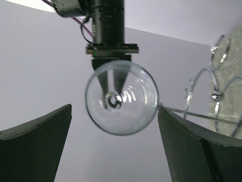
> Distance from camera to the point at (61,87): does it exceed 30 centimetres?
yes
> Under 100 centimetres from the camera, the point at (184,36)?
yes
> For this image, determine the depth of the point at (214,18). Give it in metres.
0.616 metres
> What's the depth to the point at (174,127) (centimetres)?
10.5 centimetres
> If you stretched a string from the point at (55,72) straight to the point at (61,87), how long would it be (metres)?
0.080 metres
